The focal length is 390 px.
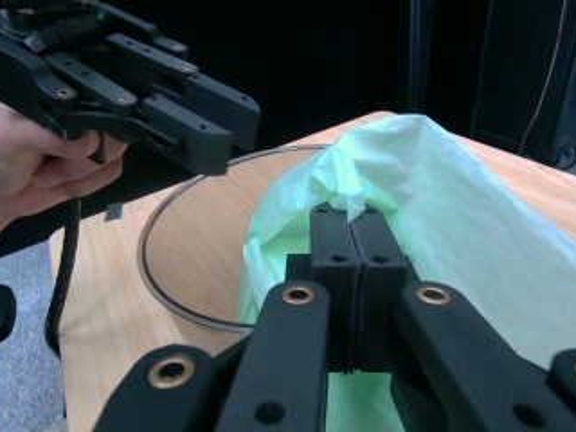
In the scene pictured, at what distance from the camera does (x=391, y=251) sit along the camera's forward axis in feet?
0.275

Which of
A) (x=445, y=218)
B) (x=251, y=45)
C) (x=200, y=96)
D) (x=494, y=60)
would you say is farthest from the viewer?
(x=494, y=60)

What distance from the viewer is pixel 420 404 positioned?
6.8 cm

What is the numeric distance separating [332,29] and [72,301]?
1.328m

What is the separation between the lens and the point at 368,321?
0.080 metres

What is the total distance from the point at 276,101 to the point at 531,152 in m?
1.035

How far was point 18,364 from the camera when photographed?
1.186m

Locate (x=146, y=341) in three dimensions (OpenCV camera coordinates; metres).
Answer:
(-0.128, 0.114, 0.361)

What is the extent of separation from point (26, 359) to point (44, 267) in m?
0.432

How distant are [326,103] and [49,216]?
42.97 inches

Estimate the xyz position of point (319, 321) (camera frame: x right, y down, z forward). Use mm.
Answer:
(5, 17, 65)

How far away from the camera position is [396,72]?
1592 millimetres

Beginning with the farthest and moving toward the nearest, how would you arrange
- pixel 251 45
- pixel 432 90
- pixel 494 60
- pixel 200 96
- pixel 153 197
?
pixel 432 90, pixel 494 60, pixel 251 45, pixel 153 197, pixel 200 96

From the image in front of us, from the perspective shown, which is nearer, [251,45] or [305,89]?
[251,45]

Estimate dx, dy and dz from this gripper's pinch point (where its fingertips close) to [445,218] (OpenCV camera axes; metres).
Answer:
(0.041, -0.005, 0.022)

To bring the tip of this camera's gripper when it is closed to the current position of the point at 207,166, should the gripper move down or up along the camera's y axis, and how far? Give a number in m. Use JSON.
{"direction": "up", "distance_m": 0.027}

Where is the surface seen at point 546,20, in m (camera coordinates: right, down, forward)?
(0.873, -0.660, 1.275)

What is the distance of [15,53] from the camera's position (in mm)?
163

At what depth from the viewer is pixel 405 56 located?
4.980 feet

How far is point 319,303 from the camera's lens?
6.9cm

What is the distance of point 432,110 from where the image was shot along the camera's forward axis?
1.747 m

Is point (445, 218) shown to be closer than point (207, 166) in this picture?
Yes

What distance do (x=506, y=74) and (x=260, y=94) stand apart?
3.075 feet

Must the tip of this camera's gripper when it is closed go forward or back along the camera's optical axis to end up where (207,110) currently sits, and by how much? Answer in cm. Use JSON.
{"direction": "forward", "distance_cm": 9.0}

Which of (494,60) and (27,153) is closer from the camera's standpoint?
(27,153)

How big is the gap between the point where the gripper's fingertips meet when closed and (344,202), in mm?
12

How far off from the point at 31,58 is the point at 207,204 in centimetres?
12.3
